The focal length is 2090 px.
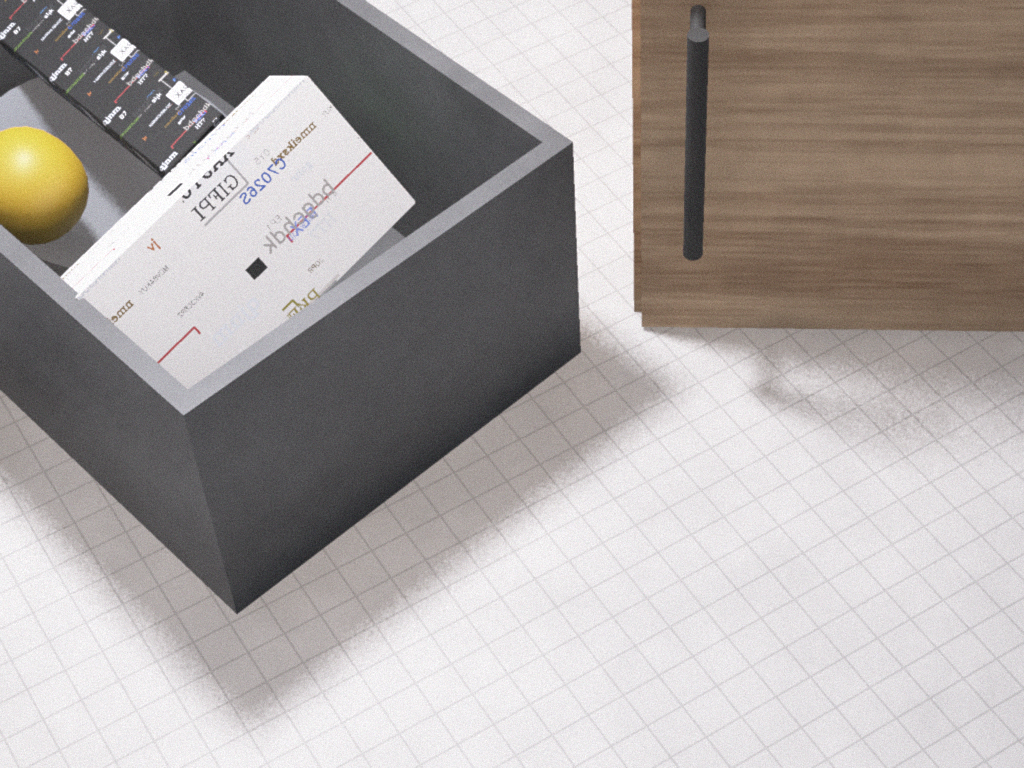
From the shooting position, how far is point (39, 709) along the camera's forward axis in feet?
3.589

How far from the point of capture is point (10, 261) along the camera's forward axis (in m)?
1.068

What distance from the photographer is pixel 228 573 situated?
1098 mm

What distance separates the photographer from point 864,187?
114.2 cm

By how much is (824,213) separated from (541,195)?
0.165 m

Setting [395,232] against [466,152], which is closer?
[466,152]

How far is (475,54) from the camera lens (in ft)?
4.623

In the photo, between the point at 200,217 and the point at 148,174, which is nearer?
the point at 200,217

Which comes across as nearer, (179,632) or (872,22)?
(872,22)

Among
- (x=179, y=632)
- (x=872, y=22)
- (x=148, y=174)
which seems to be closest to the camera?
(x=872, y=22)

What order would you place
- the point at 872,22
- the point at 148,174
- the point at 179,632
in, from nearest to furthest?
1. the point at 872,22
2. the point at 179,632
3. the point at 148,174

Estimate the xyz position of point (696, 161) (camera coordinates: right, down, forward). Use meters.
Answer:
(0.096, -0.116, 1.086)

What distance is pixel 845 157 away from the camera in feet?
3.693

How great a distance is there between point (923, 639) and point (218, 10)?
1.924ft

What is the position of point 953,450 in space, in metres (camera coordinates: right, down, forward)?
(0.248, 0.037, 1.174)

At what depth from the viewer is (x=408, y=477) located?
1.174 m

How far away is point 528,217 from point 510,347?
0.092 meters

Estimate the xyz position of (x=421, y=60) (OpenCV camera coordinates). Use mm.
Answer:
(-50, -178, 1153)

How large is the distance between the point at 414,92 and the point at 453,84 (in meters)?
0.045

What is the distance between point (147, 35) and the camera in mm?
1367

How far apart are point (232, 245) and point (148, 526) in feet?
0.595

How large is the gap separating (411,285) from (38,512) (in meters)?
0.269

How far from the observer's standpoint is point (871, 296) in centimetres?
120.8
